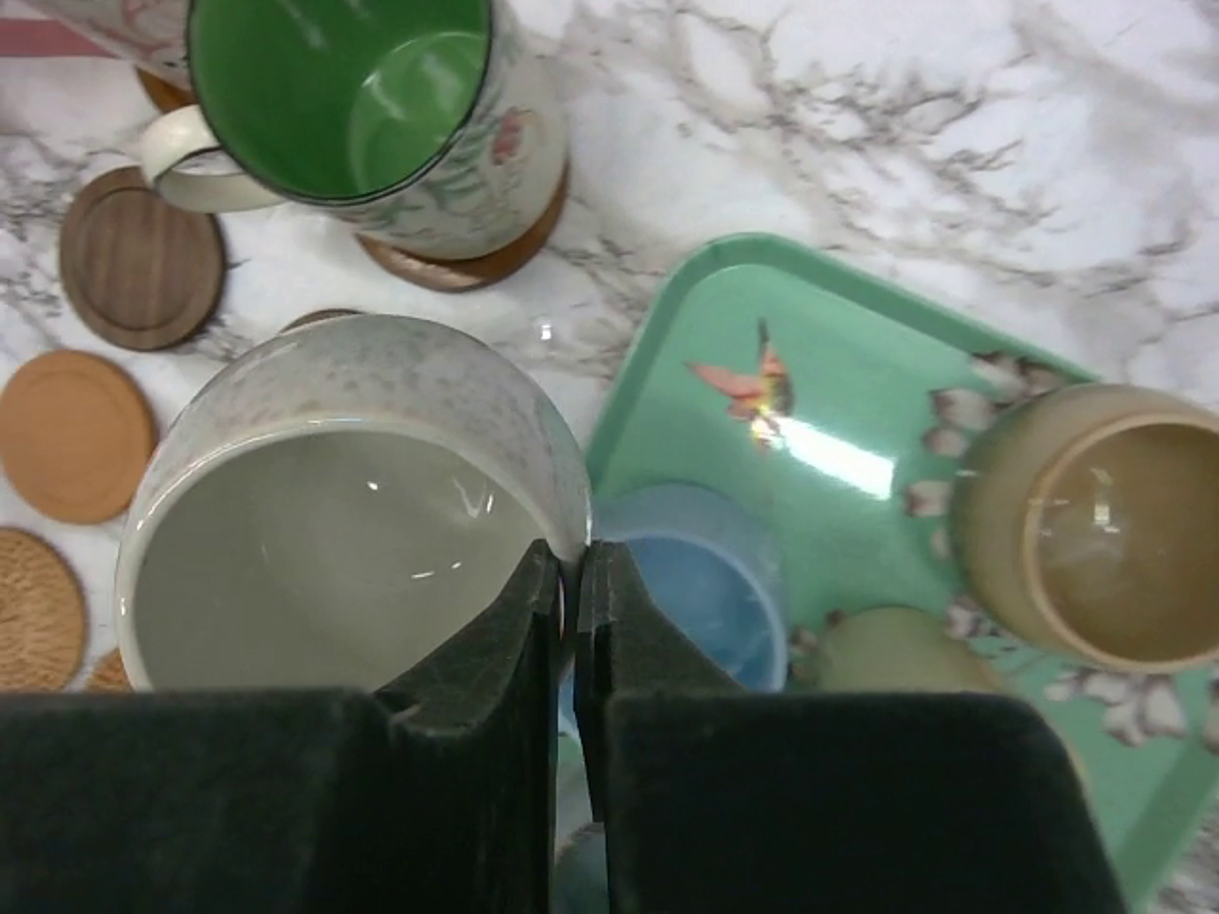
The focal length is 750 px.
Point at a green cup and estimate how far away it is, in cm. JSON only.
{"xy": [404, 119], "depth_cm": 32.8}
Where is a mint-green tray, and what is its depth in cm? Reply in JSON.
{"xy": [861, 381], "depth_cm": 33.1}
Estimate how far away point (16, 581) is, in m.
0.40
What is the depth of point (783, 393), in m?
0.34
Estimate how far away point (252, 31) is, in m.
0.25
